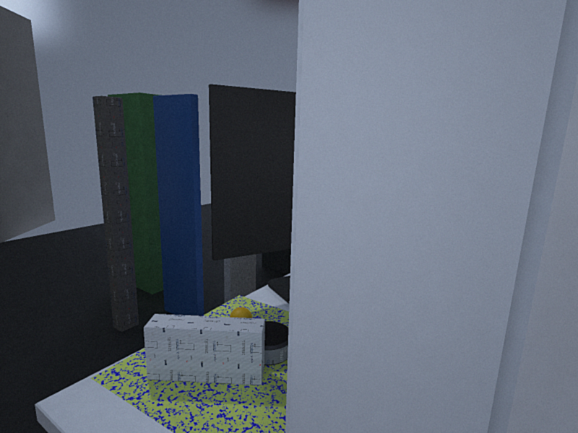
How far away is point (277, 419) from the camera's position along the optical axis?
0.464 m

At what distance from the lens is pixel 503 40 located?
0.227m

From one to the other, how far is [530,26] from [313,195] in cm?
17.2

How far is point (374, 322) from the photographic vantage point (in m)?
0.279

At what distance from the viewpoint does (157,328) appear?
1.671ft

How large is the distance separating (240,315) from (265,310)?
104 mm

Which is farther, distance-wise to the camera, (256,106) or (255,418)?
(256,106)

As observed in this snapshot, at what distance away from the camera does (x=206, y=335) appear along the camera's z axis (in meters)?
0.509

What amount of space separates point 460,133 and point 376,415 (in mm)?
232

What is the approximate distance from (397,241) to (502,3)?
0.165 metres

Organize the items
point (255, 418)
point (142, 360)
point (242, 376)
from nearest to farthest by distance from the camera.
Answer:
point (255, 418) < point (242, 376) < point (142, 360)

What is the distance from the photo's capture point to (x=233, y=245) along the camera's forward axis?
0.717 meters

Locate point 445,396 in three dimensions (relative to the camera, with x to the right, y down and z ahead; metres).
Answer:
(0.125, 0.144, 0.286)

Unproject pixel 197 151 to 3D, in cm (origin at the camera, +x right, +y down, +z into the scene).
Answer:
(-54.1, -38.7, 212.6)

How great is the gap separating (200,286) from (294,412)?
2108mm

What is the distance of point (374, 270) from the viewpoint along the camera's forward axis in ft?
0.886

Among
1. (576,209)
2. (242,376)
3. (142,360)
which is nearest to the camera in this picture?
(576,209)

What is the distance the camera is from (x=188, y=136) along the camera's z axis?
2097 millimetres

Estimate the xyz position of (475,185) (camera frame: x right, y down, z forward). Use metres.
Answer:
(0.129, -0.022, 0.248)

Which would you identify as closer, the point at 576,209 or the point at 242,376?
the point at 576,209

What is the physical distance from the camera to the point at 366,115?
246mm

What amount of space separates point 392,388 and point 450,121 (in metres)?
0.210

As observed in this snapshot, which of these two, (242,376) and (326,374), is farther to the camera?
(242,376)
